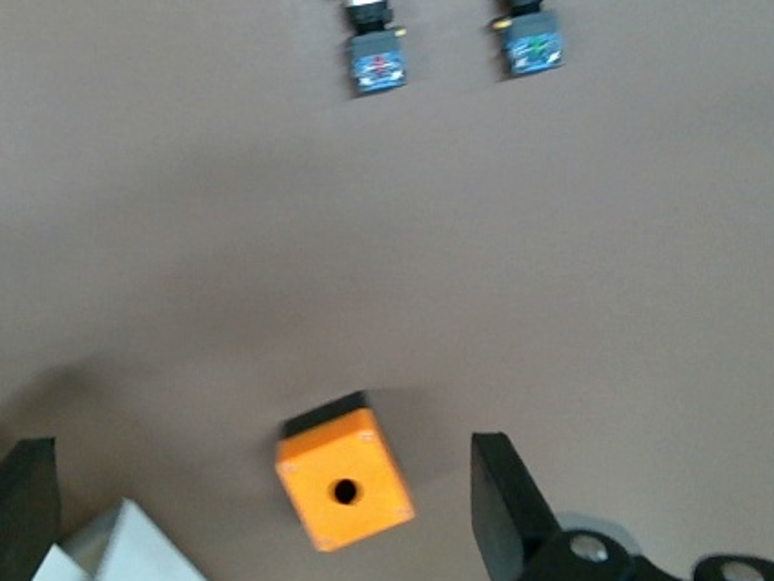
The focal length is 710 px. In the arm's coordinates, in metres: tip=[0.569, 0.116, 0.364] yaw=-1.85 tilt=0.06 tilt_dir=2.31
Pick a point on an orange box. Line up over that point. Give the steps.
Orange box: pixel (339, 476)
Where the gripper would land: (305, 192)
Gap right in the image ≈ 0.023 m
Gap up in the image ≈ -0.193 m
Image right, in the arm's axes = (cos(yaw), sin(yaw)) = (cos(-1.85), sin(-1.85)) = (-0.276, -0.961)
Image up, in the arm's axes = (-sin(yaw), cos(yaw)) = (0.961, -0.276)
Move = gap right · image right + gap up · image up = 0.023 · (-0.276, -0.961) + (-0.193) · (0.961, -0.276) = (-0.192, 0.031) m
Target = tip + move = (0.569, 0.116) + (-0.192, 0.031) = (0.377, 0.147) m
Distance to move = √((-0.192)² + 0.031²) = 0.194 m
Lined up before moving (within 0.02 m)? 0.194 ≥ 0.02, so no
